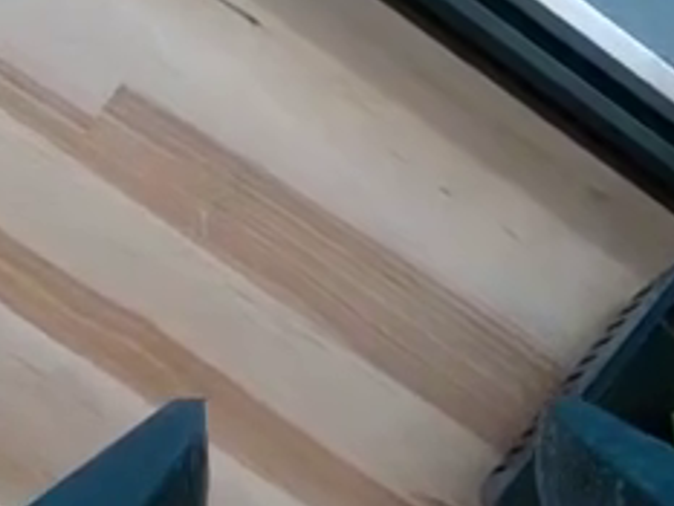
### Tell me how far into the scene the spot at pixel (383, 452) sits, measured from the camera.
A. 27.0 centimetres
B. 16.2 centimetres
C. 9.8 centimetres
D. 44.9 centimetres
A

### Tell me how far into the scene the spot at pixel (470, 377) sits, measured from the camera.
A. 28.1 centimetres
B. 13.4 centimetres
A

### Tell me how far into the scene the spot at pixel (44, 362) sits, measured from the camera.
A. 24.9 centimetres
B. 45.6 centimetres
A

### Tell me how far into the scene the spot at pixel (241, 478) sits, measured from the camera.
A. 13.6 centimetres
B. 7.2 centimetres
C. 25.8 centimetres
C

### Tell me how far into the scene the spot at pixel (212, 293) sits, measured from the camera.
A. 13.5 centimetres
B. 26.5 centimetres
B

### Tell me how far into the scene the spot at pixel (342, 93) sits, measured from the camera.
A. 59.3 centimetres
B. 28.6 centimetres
B

